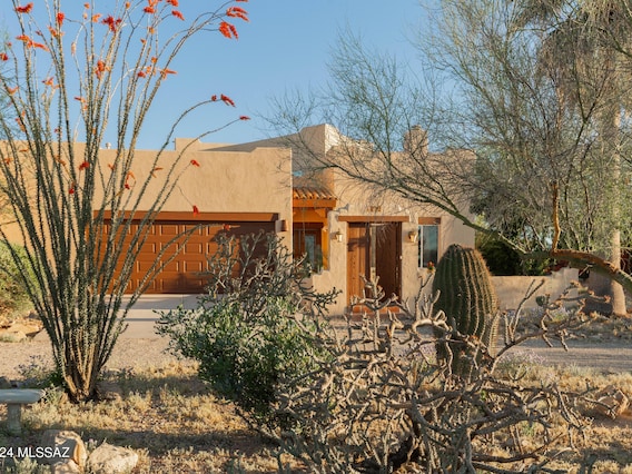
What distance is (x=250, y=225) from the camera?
51.6ft

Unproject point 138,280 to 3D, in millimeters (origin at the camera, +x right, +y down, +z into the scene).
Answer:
(-4370, 1083, 15348)

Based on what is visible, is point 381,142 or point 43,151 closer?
point 43,151

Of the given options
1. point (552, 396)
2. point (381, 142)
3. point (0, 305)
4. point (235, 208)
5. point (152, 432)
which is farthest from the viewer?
point (235, 208)

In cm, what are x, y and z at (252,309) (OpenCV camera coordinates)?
(-62, 71, 607)

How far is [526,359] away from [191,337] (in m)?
4.68

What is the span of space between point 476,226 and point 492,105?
1231 millimetres

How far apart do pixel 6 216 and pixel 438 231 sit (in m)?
10.5

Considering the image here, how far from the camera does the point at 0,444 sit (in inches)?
185

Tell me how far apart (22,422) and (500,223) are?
5384 mm

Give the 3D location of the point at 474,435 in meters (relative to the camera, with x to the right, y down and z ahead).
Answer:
(0.77, 0.96, 2.98)

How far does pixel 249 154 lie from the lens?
15.7 meters

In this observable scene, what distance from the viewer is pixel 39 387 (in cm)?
623

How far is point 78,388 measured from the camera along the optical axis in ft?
19.4

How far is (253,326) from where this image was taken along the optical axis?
17.2 feet

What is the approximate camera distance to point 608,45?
5.21 m

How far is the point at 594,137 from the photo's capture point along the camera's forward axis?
5.69 meters

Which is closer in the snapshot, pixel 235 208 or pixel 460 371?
pixel 460 371

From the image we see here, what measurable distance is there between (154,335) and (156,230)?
4.83 meters

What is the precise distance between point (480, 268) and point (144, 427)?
12.7 feet

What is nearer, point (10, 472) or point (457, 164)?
point (10, 472)

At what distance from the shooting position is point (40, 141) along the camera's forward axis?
5826 mm

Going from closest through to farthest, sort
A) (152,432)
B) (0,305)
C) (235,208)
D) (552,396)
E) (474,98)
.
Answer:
(552,396) < (152,432) < (474,98) < (0,305) < (235,208)
